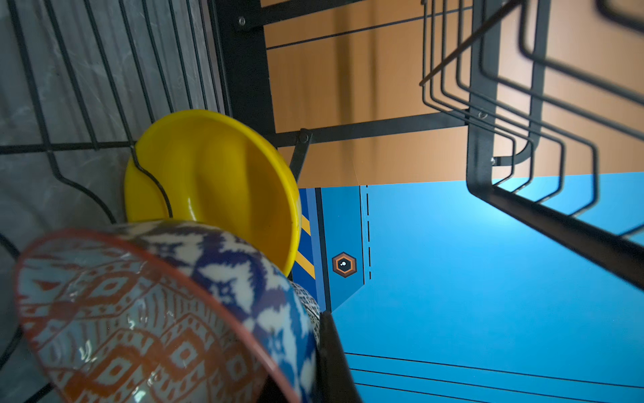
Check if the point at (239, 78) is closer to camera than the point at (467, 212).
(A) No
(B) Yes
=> (B)
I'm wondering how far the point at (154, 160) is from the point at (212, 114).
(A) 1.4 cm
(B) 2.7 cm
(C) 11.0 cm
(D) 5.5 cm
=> (D)
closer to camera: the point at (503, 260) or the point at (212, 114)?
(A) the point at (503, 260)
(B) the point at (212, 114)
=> (B)
